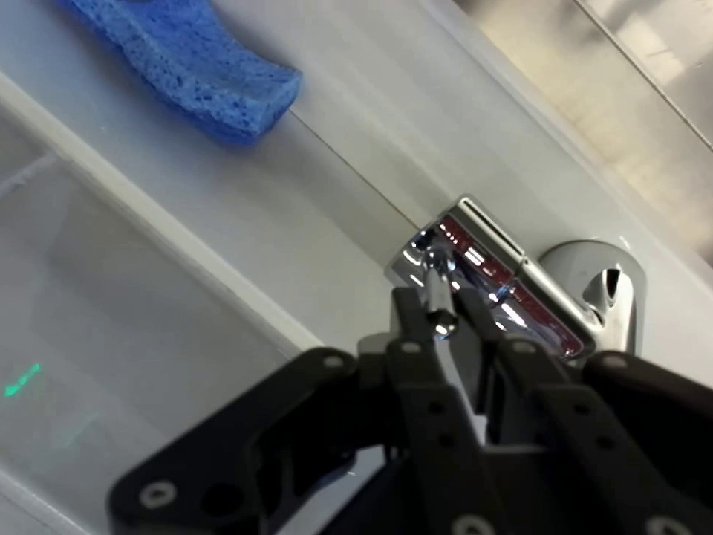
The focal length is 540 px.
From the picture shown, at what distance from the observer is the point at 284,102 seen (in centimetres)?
26.7

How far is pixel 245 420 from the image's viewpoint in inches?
3.90

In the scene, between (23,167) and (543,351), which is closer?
(543,351)

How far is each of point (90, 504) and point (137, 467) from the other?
4.48 inches

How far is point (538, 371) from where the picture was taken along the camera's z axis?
11.8 centimetres

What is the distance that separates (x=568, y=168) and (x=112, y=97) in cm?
20.6

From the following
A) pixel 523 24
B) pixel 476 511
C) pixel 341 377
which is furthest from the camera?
pixel 523 24

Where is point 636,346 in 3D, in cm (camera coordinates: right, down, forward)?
(12.5, 3.6, 25.0)

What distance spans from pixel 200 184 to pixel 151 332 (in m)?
0.072

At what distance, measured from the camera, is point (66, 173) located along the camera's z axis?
22.0 cm

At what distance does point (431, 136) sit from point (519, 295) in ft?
0.303

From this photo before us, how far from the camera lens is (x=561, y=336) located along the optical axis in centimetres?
22.9

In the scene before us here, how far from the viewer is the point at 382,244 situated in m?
0.292

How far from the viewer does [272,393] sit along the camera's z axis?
4.23 inches

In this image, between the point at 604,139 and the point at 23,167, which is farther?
the point at 604,139

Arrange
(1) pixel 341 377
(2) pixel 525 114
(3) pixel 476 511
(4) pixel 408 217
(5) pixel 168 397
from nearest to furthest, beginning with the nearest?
(3) pixel 476 511 → (1) pixel 341 377 → (5) pixel 168 397 → (2) pixel 525 114 → (4) pixel 408 217

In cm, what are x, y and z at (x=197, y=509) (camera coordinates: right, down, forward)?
(-2.4, 3.7, 8.1)

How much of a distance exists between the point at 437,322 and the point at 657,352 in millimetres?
193

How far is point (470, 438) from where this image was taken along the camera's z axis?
0.090m

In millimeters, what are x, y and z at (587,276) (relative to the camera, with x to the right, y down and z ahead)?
(112, 5, 269)

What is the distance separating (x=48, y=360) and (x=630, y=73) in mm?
384

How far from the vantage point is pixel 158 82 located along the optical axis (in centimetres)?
22.5

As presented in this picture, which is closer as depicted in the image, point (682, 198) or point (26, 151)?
point (26, 151)
